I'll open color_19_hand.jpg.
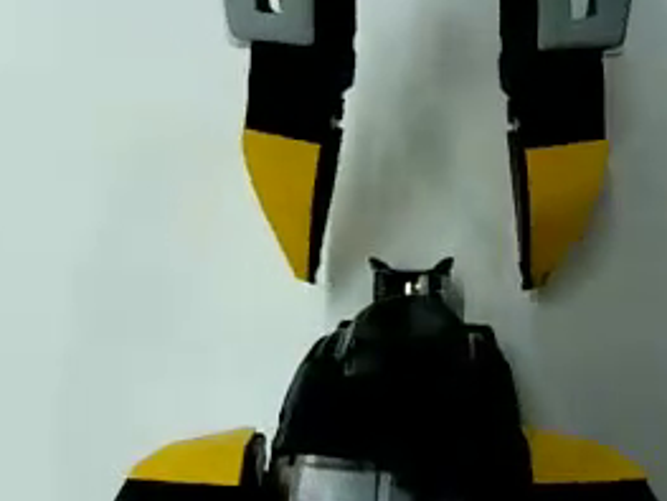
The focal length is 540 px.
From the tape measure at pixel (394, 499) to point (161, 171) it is 6.8 in.
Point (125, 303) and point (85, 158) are 2.9 in apart.
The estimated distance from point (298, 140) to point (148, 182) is 4.0 in.
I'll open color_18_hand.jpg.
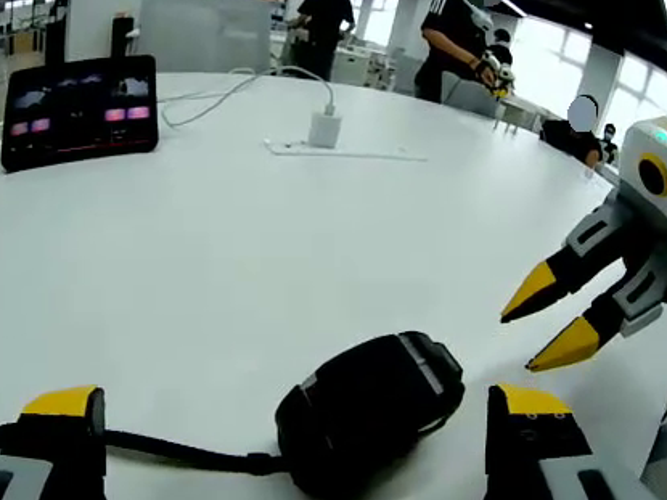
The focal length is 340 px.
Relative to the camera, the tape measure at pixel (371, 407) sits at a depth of 4.6 in.
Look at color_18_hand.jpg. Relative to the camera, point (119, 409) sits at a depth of 5.9 in.
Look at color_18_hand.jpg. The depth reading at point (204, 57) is 35.1 in.
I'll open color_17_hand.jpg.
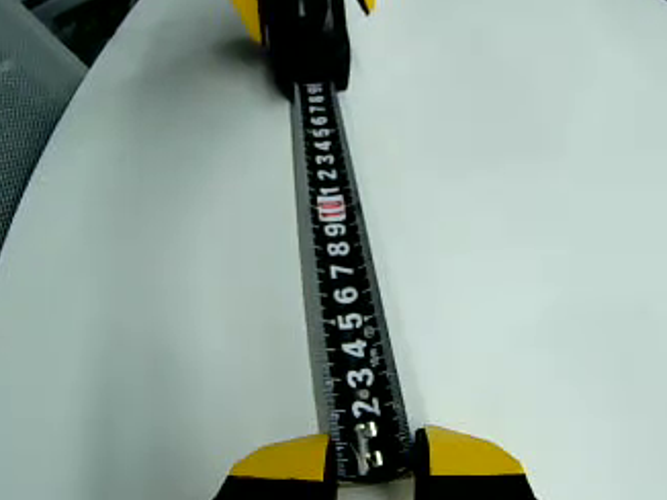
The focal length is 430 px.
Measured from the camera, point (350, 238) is 6.5 in away.
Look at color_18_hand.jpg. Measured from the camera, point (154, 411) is 6.2 in away.
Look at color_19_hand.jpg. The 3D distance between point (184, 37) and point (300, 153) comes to 5.5 in.
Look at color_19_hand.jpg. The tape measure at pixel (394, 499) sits 3.0 in from the camera.
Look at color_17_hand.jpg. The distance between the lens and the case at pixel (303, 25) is 8.4 in.
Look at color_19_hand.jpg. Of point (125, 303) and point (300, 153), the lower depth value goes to point (300, 153).
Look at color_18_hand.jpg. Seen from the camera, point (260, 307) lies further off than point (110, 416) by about 3.9 in.
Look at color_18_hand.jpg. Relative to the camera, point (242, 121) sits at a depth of 22.0 in.
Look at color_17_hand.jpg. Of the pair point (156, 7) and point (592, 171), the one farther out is point (156, 7).
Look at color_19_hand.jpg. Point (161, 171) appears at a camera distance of 8.4 in.
